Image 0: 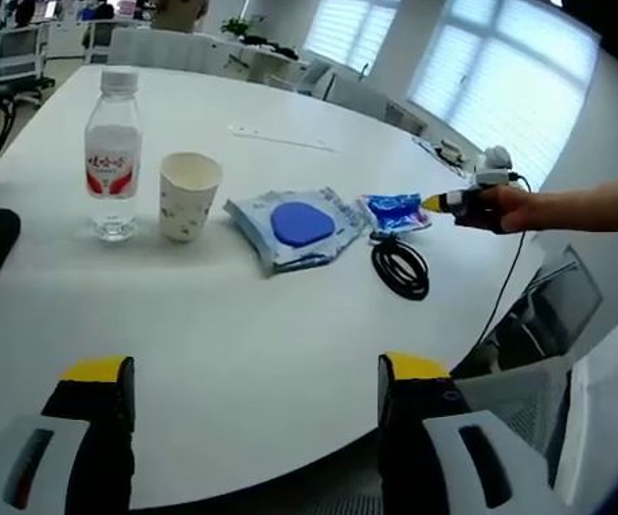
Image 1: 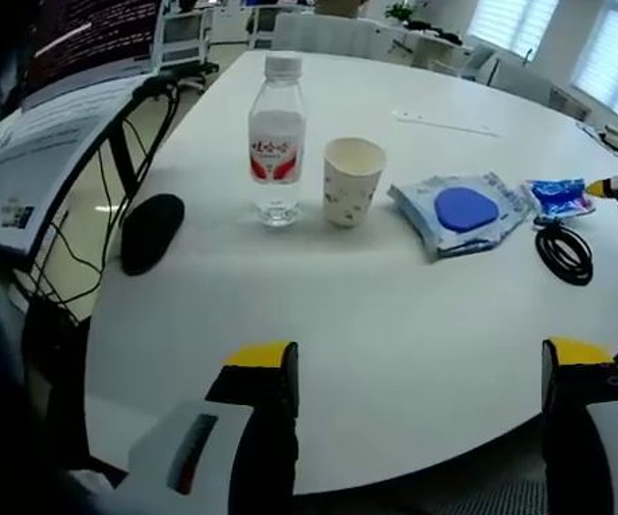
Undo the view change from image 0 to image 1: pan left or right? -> Right.
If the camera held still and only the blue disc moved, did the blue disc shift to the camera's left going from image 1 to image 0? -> Yes.
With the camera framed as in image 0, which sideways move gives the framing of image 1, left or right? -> Left.
